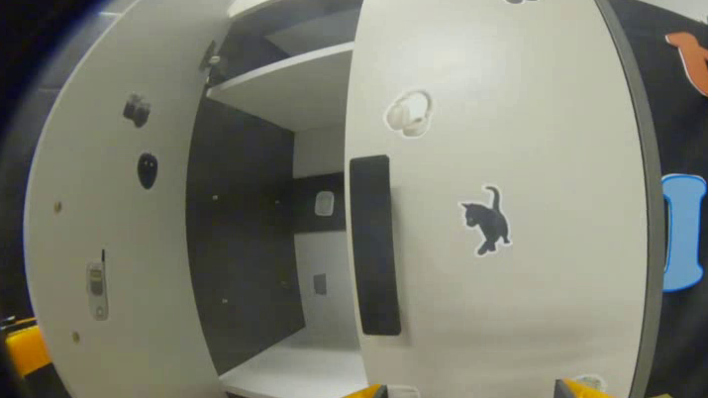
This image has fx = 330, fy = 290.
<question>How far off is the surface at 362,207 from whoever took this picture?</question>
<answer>Around 0.224 m.</answer>
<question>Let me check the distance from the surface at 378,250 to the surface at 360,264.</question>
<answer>Around 0.018 m.</answer>
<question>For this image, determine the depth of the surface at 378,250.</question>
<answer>Around 0.217 m.</answer>
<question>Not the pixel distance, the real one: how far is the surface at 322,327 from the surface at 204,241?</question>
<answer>Around 0.305 m.</answer>
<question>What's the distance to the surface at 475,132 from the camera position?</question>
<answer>Around 0.233 m.</answer>
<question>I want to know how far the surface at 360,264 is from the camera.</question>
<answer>Around 0.221 m.</answer>
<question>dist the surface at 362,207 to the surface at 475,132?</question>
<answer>Around 0.110 m.</answer>
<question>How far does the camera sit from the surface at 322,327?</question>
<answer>Around 0.569 m.</answer>
